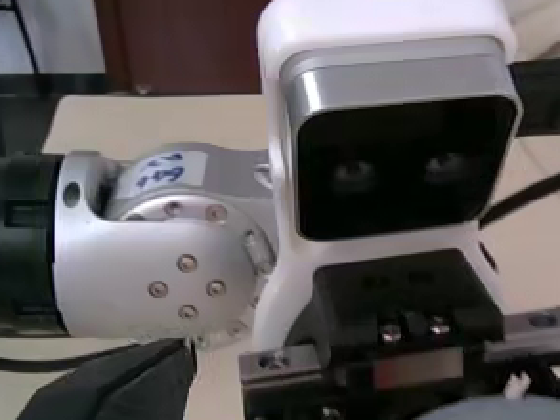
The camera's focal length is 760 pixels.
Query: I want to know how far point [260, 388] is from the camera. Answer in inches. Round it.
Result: 6 inches
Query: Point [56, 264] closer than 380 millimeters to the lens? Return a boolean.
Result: True
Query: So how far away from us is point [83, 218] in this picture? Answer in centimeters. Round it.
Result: 22 centimeters
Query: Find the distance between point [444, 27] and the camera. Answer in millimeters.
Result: 131 millimeters
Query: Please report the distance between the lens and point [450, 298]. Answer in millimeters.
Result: 151 millimeters
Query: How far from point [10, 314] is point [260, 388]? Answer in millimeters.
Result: 106 millimeters
